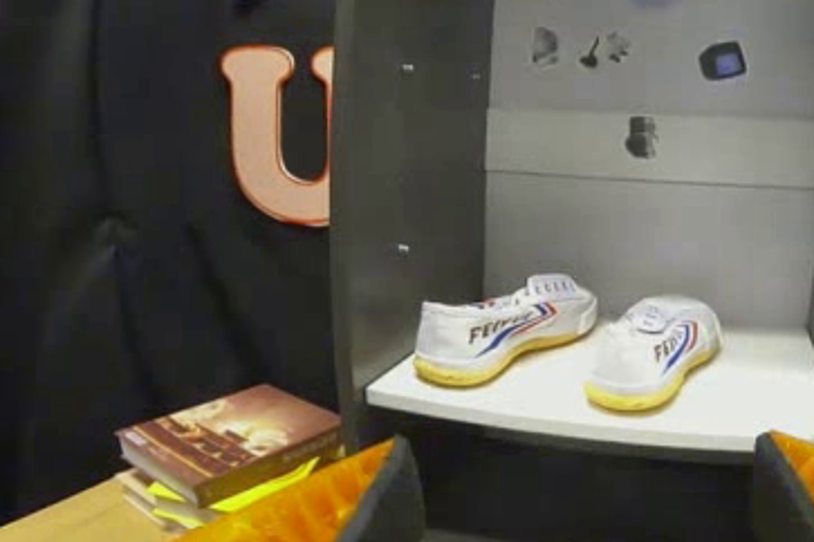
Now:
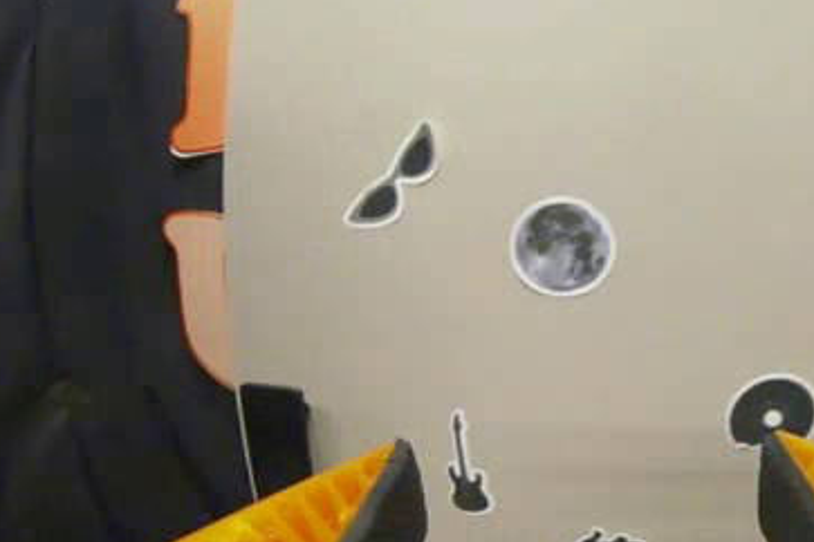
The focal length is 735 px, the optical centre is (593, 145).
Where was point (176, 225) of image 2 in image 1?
[233, 60]
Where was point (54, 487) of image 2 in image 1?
[92, 323]
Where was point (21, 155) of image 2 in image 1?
[89, 8]
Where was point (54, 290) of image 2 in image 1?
[112, 131]
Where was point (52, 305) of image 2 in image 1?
[108, 146]
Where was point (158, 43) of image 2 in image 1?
out of view
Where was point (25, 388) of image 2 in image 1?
[74, 225]
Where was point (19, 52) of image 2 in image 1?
out of view
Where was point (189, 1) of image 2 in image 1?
out of view
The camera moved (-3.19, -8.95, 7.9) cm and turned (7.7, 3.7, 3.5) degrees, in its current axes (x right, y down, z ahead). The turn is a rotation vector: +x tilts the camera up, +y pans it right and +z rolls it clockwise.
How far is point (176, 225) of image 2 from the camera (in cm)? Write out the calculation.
Same point in image 1: (233, 60)
Lens distortion: too large to triangulate
Depth ≈ 83.1 cm
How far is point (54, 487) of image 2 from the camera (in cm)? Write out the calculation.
Same point in image 1: (92, 323)
Lens distortion: too large to triangulate
Depth ≈ 74.9 cm
